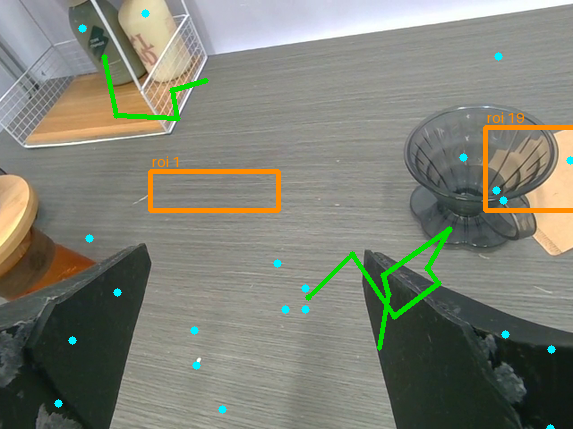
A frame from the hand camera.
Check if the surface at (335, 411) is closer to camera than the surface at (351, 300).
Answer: Yes.
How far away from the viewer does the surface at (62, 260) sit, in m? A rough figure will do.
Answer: The distance from the camera to the surface at (62, 260) is 0.38 m.
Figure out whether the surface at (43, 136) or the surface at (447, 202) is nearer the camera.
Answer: Comparing the surface at (447, 202) with the surface at (43, 136), the nearer to the camera is the surface at (447, 202).
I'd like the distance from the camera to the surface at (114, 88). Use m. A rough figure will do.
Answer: The distance from the camera to the surface at (114, 88) is 0.68 m.
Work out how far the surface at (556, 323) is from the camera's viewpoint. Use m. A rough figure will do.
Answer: In camera coordinates, the surface at (556, 323) has a depth of 0.30 m.
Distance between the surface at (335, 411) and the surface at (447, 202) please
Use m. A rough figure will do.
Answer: From the surface at (335, 411) to the surface at (447, 202) it is 0.18 m.
